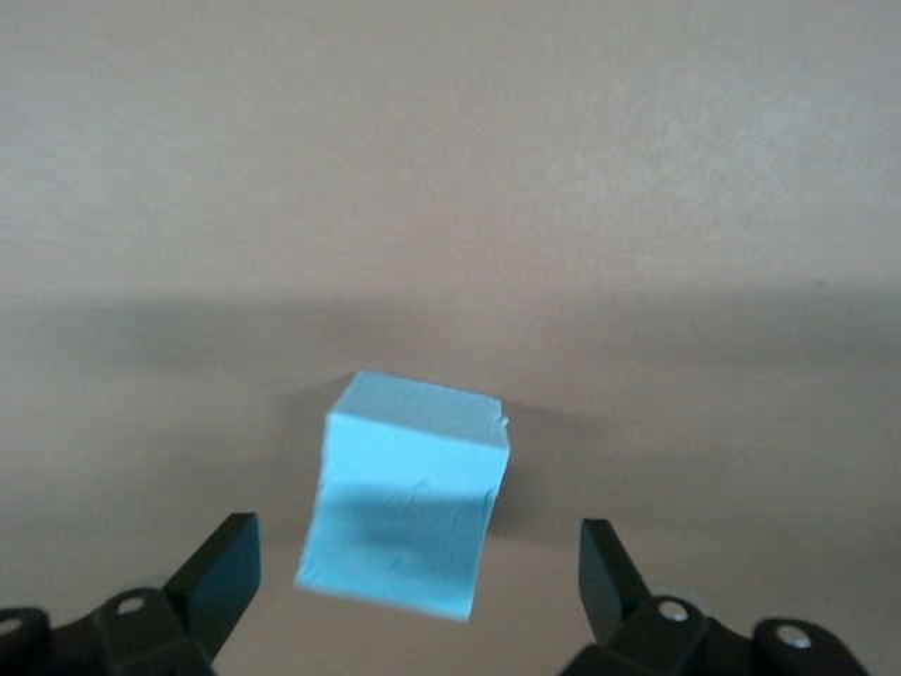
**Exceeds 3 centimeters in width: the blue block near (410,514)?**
Yes.

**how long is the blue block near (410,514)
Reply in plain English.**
8.0 centimeters or so.

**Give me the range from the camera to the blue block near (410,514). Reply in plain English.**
17.3 centimeters from the camera.

